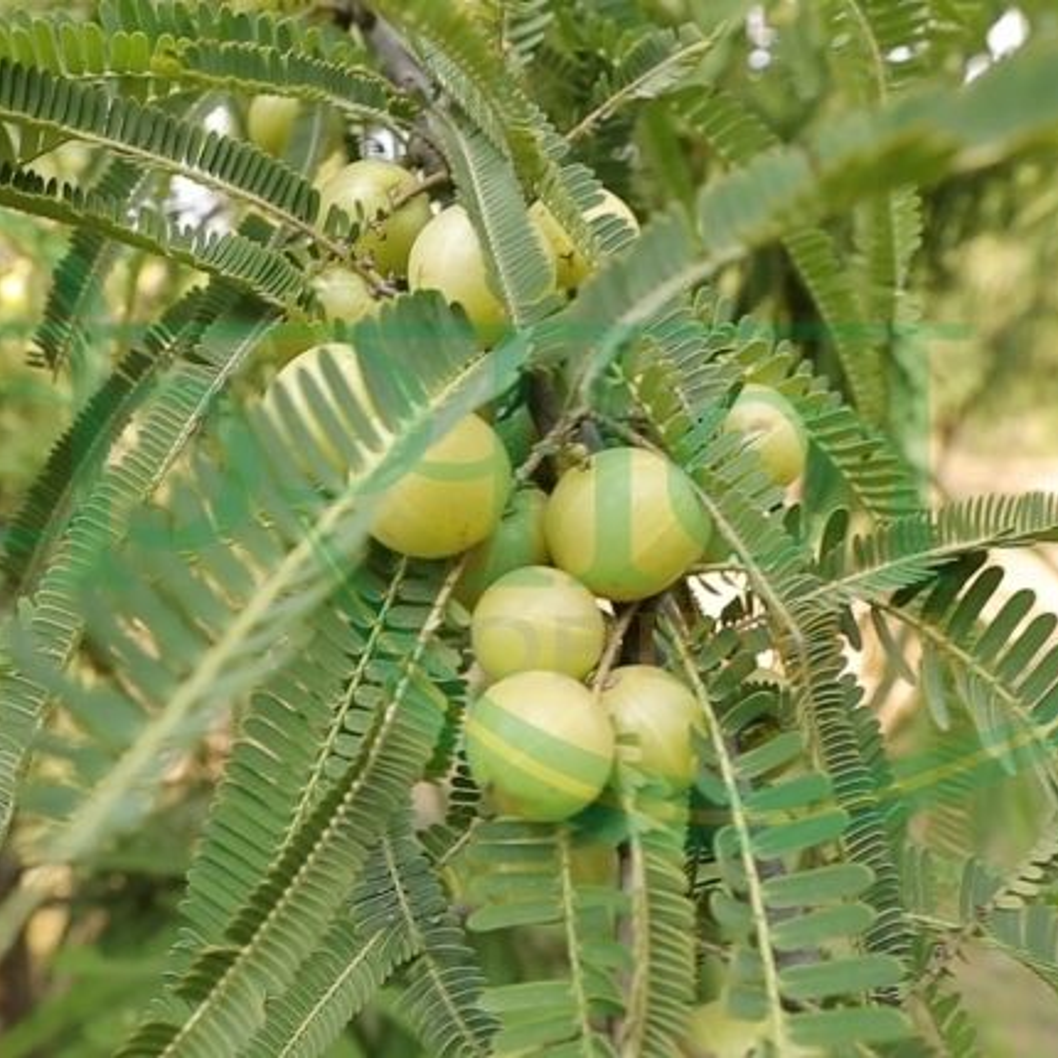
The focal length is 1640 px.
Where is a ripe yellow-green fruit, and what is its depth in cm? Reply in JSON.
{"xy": [626, 522], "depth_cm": 34.4}
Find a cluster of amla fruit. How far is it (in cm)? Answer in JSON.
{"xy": [532, 530], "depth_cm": 36.3}
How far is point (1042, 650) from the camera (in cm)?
36.6
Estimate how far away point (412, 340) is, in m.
0.328
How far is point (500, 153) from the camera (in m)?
0.370
